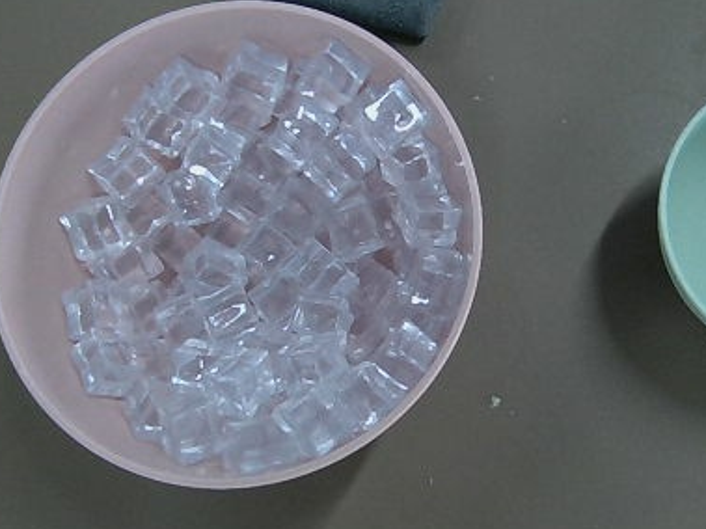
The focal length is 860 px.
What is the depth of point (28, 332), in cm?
34.9
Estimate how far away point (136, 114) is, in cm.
37.9
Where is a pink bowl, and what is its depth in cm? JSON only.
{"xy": [73, 125], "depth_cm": 36.4}
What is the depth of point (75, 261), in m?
0.384
